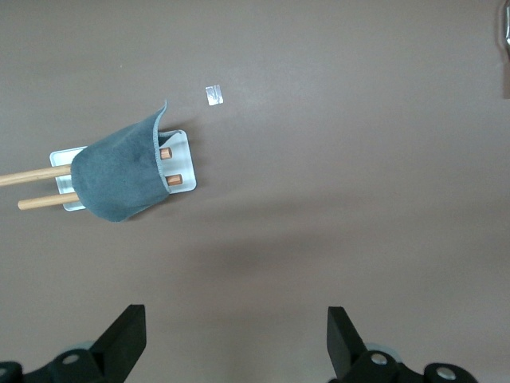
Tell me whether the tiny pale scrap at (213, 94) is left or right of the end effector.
To line up with the tiny pale scrap at (213, 94), the gripper must shift left.

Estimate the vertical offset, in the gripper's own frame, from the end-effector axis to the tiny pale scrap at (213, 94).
In the tool frame, the vertical correction needed to align with the tiny pale scrap at (213, 94) is 7.9 in up.

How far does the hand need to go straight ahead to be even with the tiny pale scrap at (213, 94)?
The approach depth from the fingertips to the tiny pale scrap at (213, 94) is about 14.9 in.

